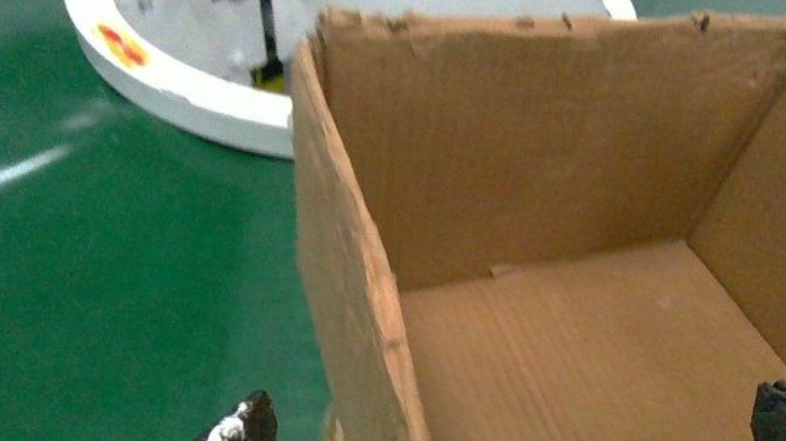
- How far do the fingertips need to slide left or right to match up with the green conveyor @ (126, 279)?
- About 239 mm left.
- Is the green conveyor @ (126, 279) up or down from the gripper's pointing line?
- It's down.
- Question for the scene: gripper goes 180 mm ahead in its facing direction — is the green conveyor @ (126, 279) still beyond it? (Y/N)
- Y.
